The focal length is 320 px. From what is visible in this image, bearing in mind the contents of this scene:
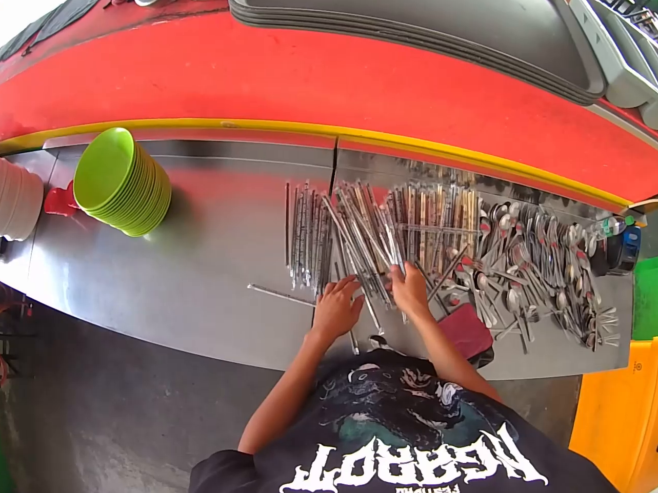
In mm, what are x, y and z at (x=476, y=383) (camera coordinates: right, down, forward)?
(222, 214, 415)

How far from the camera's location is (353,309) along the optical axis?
57.5 cm

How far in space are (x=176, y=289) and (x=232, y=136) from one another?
0.380 meters

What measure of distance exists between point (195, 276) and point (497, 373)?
747mm

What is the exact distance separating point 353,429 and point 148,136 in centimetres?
81.4

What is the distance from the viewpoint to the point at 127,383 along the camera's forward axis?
1.356 meters

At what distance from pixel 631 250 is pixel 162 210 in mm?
1288

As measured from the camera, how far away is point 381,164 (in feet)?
2.458

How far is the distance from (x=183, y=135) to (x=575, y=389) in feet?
7.550

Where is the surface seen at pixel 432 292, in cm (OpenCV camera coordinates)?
(22.5, 10.1, 65.9)

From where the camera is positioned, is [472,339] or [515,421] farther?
[472,339]

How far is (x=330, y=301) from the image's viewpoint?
572mm

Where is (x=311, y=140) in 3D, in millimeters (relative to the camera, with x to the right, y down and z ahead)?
(-45, -238, 683)

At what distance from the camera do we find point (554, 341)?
64.4 cm

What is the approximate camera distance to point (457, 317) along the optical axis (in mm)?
637

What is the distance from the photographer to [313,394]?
44.8 centimetres

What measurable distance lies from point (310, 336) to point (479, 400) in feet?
0.981

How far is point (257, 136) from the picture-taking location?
695mm

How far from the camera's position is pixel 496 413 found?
0.888ft
